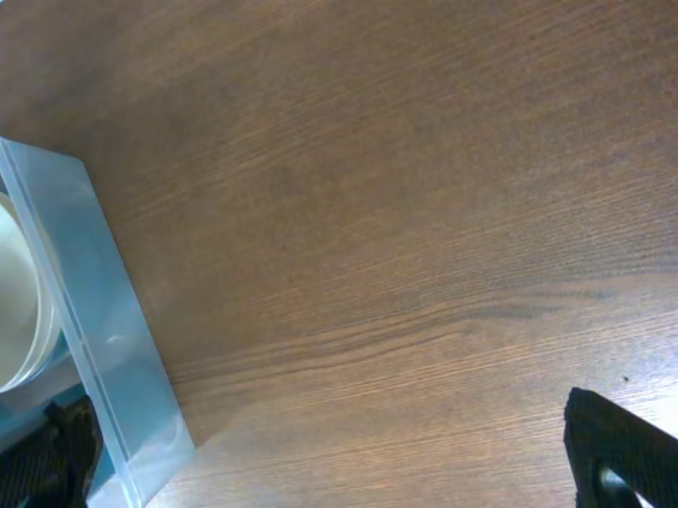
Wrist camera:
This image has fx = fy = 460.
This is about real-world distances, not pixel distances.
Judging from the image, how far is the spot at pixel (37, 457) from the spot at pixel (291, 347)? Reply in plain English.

roughly 30.3 cm

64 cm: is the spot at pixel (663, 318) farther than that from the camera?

no

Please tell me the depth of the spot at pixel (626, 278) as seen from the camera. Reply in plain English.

It's about 31.8 cm away.

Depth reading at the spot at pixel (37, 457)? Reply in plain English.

Depth: 7.8 cm.

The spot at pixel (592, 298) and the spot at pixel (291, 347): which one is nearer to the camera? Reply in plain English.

The nearer one is the spot at pixel (592, 298).

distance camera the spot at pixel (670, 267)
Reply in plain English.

Looks like 31.1 cm.

